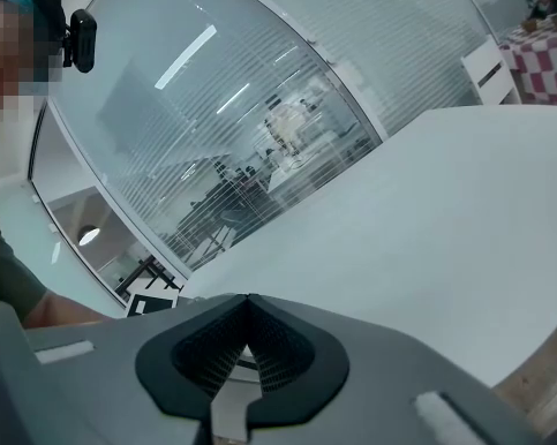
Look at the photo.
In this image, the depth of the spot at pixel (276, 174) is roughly 0.624 meters.
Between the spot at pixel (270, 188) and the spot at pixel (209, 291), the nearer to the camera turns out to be the spot at pixel (209, 291).
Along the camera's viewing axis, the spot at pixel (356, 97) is 0.490 meters out.
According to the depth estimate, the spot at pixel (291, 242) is 0.456 meters from the camera.
